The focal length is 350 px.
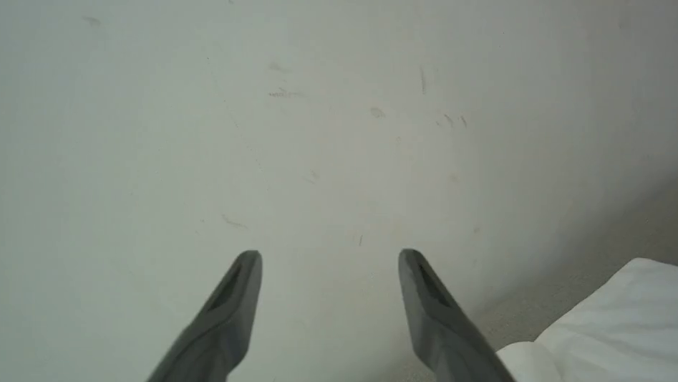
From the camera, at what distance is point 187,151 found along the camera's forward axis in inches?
12.97

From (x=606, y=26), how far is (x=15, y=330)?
28.18 inches

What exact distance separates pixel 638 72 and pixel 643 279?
258mm

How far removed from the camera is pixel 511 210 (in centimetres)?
45.1

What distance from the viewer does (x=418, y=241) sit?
429 millimetres

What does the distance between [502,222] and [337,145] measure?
9.76 inches

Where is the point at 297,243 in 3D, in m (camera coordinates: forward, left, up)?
(0.389, 0.046, -0.058)

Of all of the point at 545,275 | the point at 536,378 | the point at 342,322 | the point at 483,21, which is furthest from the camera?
the point at 545,275

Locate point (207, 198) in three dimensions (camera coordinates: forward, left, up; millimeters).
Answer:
(348, 129, -8)

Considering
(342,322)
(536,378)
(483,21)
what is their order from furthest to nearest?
(342,322)
(483,21)
(536,378)

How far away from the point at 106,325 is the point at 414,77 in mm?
411

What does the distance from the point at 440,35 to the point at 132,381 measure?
50.5 cm

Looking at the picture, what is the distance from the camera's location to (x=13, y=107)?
284mm

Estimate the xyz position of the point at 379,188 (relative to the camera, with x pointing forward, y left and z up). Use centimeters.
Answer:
(39.3, -4.4, 0.2)

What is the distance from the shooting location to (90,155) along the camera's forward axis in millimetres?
310

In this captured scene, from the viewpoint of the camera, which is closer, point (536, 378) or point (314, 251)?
point (536, 378)

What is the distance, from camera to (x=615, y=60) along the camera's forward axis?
16.51 inches

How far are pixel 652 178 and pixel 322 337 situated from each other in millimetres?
525

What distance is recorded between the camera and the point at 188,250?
0.36 metres

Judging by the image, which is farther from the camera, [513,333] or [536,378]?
[513,333]

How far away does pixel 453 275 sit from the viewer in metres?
0.46

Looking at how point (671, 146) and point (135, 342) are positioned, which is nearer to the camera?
point (135, 342)

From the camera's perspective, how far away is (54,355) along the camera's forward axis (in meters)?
0.36
